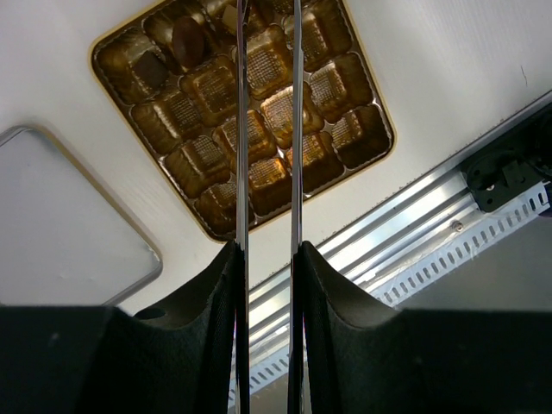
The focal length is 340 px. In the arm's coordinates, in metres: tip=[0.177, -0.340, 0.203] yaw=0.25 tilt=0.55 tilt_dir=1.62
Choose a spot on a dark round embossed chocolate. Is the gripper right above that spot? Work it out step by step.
Dark round embossed chocolate: pixel (188, 42)
Going straight down, the gripper lands at: (248, 166)
Offset right in the image ~ -0.044 m
Offset up in the image ~ 0.100 m
Image right, in the arm's axes = (cos(yaw), sin(yaw)) = (cos(0.25), sin(0.25)) = (0.969, 0.247)
Image up, in the arm's axes = (-sin(yaw), cos(yaw)) = (-0.247, 0.969)
Move = offset right * image right + offset up * image up = -0.044 * (0.969, 0.247) + 0.100 * (-0.247, 0.969) = (-0.067, 0.086) m
New position = tip + move = (0.177, -0.340) + (-0.067, 0.086) = (0.110, -0.254) m
Length of the move = sqrt((-0.067)**2 + 0.086**2) = 0.109 m
Lined up (within 0.02 m)? 0.109 >= 0.02, so no
